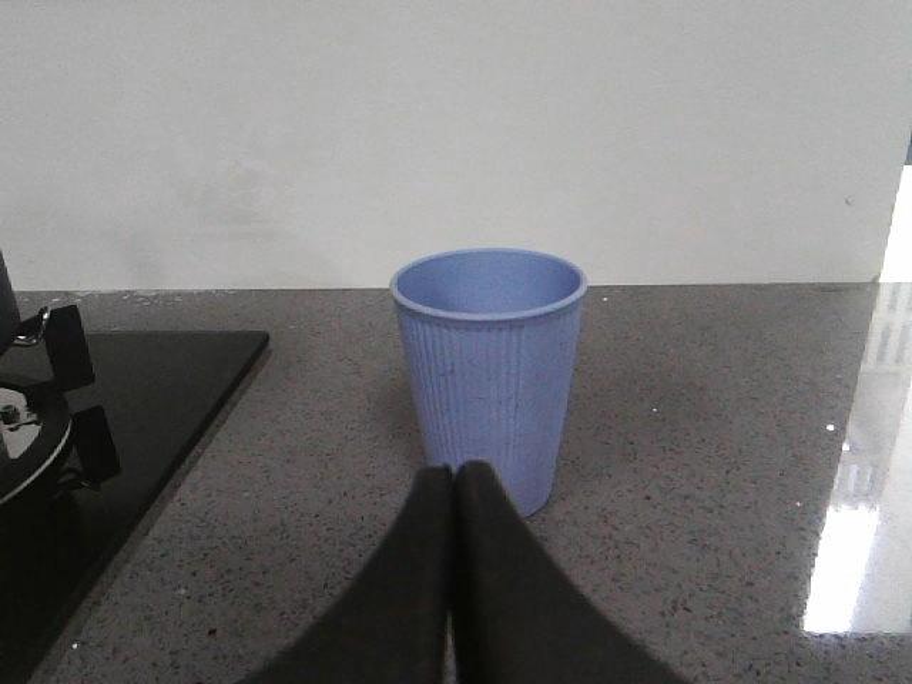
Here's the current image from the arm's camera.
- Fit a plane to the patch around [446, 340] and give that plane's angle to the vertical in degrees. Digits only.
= 6
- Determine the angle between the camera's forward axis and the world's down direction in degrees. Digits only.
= 64
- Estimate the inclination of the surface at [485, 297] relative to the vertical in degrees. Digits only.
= 15
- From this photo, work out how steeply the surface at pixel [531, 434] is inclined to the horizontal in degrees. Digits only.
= 82
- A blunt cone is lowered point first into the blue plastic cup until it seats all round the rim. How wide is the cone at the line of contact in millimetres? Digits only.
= 78
